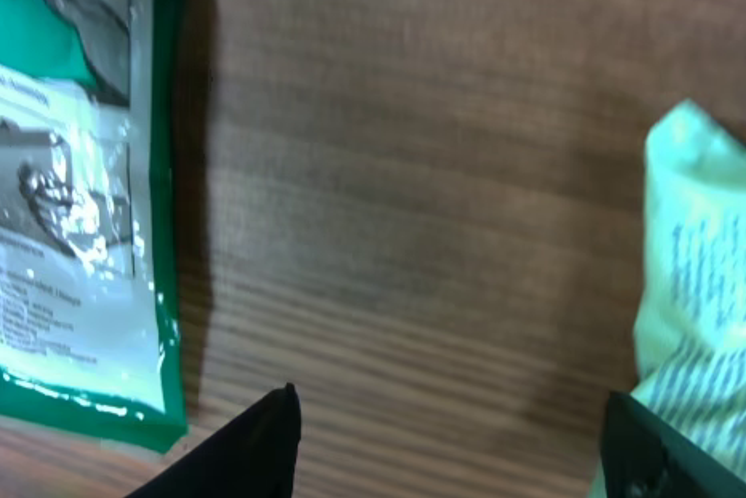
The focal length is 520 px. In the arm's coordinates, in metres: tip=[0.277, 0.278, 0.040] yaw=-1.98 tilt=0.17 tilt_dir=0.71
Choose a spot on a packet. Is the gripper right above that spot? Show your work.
Packet: pixel (61, 332)
Going straight down, the gripper lands at: (479, 287)
Offset right in the image ≈ -0.126 m
Offset up in the image ≈ -0.020 m
Image right, in the arm's axes = (cos(yaw), sin(yaw)) = (cos(-1.98), sin(-1.98)) = (-0.398, -0.917)
Image up, in the arm's axes = (-sin(yaw), cos(yaw)) = (0.917, -0.398)
Move = offset right × image right + offset up × image up = -0.126 × (-0.398, -0.917) + (-0.020) × (0.917, -0.398) = (0.032, 0.124) m
New position = tip + move = (0.277, 0.278) + (0.032, 0.124) = (0.309, 0.402) m
Distance to move = √(0.032² + 0.124²) = 0.128 m
Lined up (within 0.02 m)? 0.128 ≥ 0.02, so no
